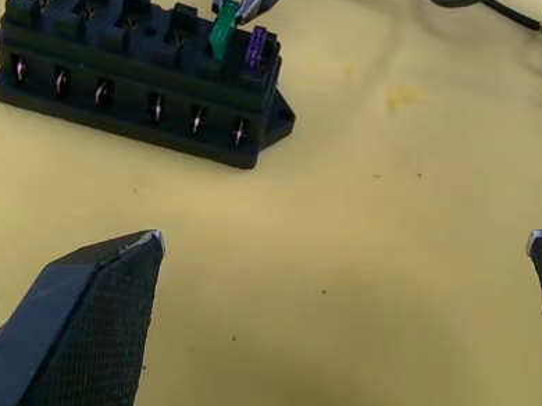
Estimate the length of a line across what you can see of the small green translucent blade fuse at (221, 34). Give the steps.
Actual size: about 2.0 cm
Edge pixels: (213, 55), (234, 2)
Size in the image = sqrt((234 - 213)^2 + (55 - 2)^2) = 57 px
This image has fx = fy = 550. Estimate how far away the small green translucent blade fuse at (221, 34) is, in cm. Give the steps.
Distance = focal length * actual size / size in the image = 550 * 2.0 / 57 = 19.3 cm
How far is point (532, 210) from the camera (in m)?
0.224
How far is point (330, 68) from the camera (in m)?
0.249
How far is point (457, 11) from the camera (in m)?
0.307
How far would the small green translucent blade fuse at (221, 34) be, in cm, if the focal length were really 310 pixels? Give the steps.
Distance = focal length * actual size / size in the image = 310 * 2.0 / 57 = 10.9 cm
